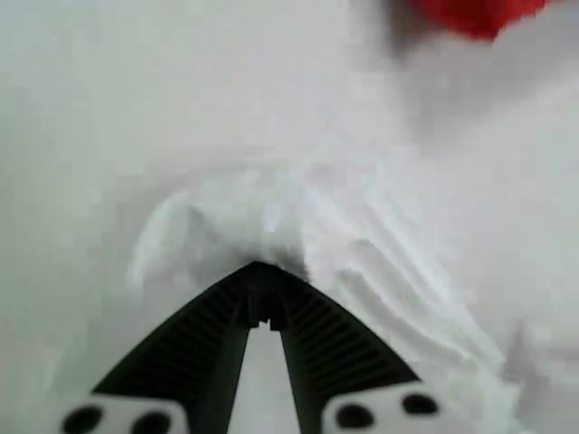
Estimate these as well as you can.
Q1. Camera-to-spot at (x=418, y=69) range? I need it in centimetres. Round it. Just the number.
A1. 15

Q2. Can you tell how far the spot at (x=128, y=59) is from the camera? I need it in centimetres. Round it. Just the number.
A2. 15

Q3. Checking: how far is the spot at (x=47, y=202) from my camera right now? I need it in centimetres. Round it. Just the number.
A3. 15

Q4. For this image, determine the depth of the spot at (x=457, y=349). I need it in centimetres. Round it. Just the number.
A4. 16

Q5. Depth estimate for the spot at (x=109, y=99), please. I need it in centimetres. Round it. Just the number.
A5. 15

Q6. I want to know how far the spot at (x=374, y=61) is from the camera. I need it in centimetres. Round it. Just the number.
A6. 15

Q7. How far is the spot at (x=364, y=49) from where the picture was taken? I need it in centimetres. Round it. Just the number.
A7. 15

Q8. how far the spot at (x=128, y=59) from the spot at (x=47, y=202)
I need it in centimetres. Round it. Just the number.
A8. 6

